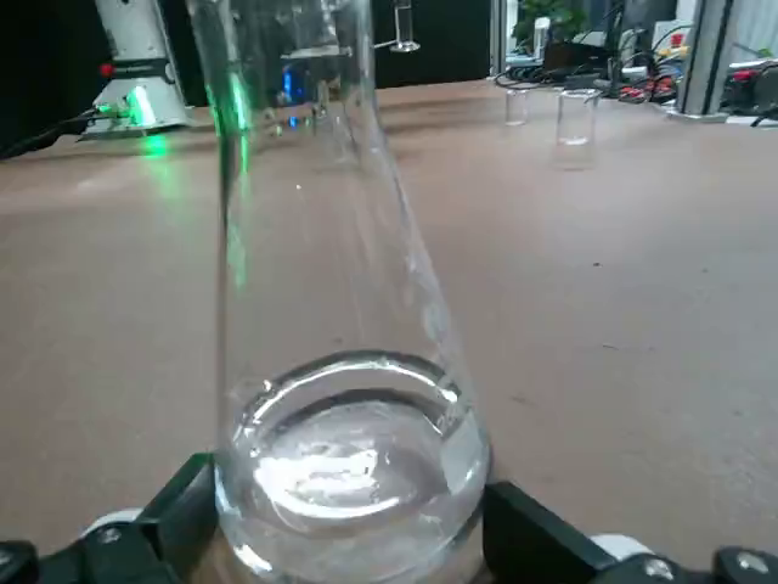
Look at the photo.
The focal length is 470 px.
> What's the horizontal offset of the conical flask @ (347, 402) from the tool tip in this view? Use a full sentence.
Measured left/right from the fingertips, the conical flask @ (347, 402) sits 0.7 centimeters to the left.
> How much reach is still needed along the approach axis to get level with the conical flask @ (347, 402)? Use a full sentence.
The approach depth from the fingertips to the conical flask @ (347, 402) is about 1.4 centimeters.
